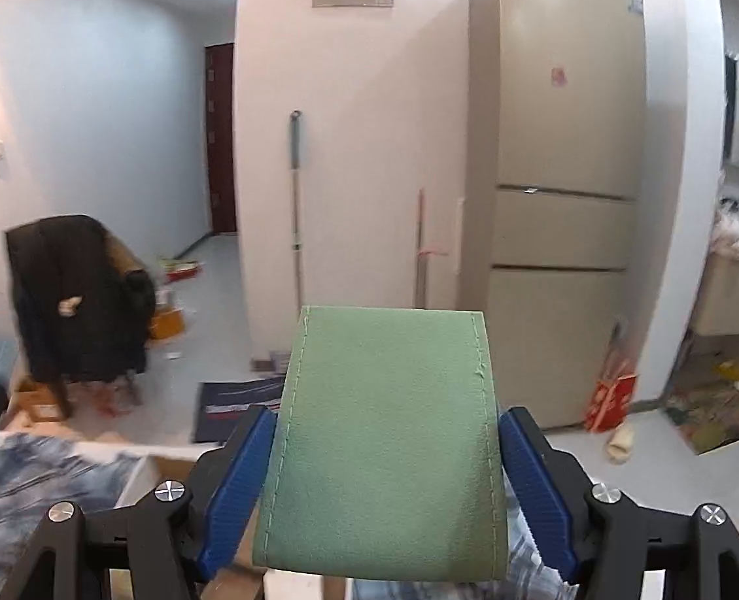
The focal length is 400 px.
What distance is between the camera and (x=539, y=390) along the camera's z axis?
137.4cm

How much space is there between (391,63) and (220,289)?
2.090 metres

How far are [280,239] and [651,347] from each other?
1.627m

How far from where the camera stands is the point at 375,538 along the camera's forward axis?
91mm

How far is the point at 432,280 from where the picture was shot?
168.7 cm

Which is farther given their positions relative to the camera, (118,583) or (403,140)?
(403,140)

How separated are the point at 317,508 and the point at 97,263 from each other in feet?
4.895

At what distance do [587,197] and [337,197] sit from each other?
3.084 feet

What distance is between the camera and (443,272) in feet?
5.512

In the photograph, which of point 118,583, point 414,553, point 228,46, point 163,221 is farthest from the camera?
point 228,46

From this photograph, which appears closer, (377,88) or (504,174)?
(504,174)

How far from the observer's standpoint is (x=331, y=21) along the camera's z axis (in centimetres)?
129.7

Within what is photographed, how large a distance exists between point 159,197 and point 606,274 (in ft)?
10.797

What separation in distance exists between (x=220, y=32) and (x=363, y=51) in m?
3.163

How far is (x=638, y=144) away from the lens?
994 millimetres

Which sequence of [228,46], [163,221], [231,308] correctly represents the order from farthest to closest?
[228,46] → [163,221] → [231,308]

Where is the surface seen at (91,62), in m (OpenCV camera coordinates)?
(-1.815, -1.540, 1.790)

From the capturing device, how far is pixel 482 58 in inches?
44.53

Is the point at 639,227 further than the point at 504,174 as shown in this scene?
Yes

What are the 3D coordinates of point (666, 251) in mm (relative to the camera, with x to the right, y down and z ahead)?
(1123, -192, 1218)

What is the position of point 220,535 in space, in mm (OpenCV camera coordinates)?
(-30, 47, 67)

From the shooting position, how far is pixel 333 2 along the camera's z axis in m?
1.260

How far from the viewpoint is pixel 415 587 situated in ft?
0.965
